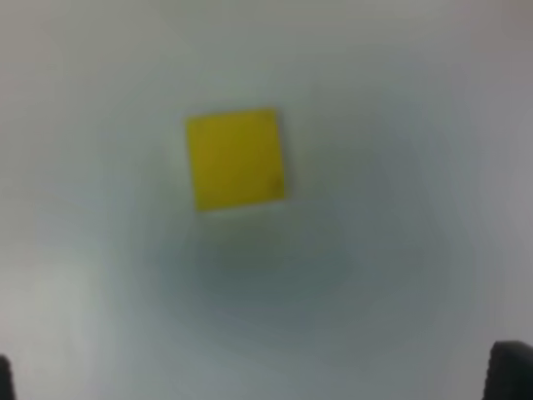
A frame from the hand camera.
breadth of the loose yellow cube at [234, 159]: 0.042 metres
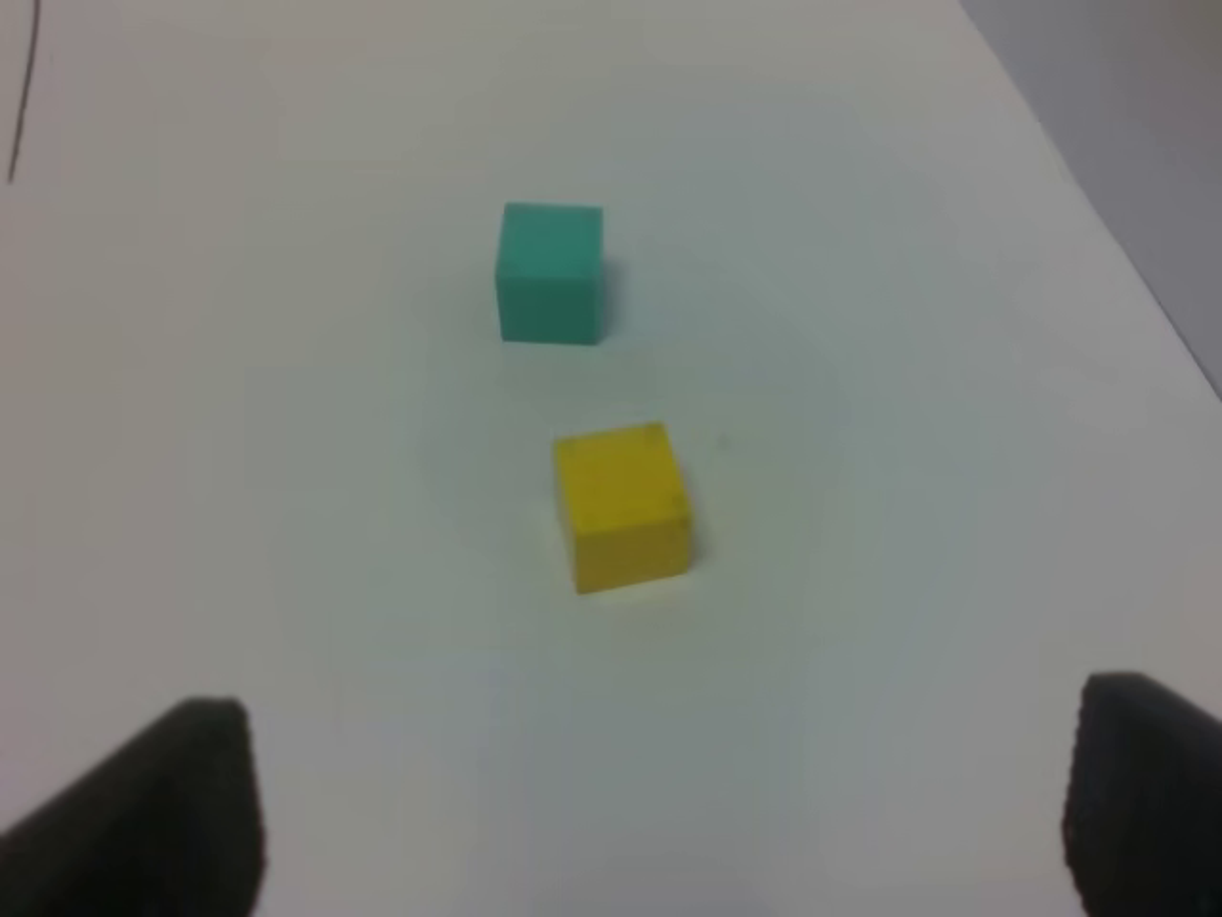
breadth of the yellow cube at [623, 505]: 0.044 metres
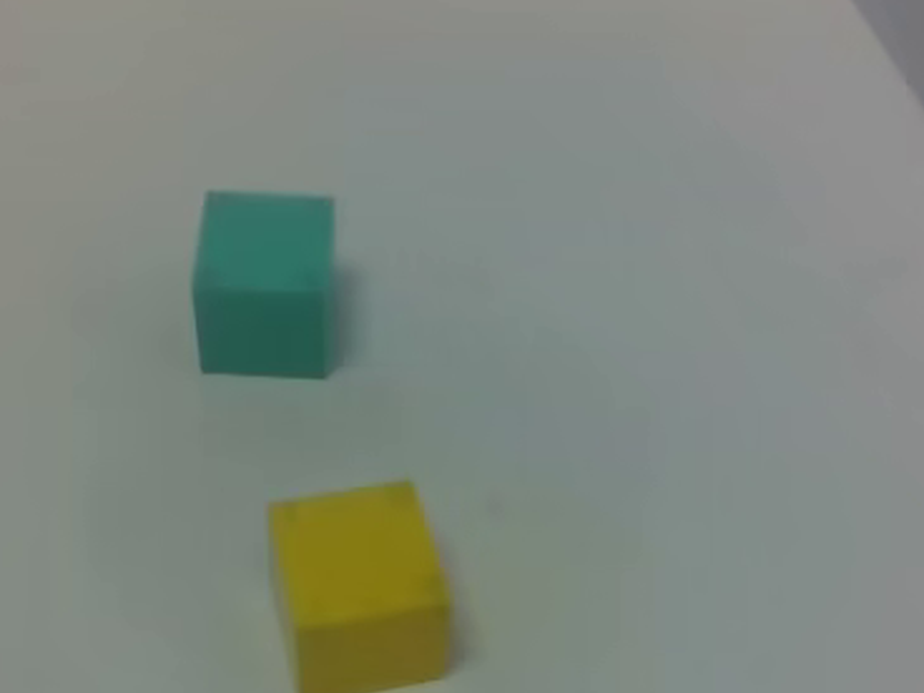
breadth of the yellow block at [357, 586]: 0.044 metres
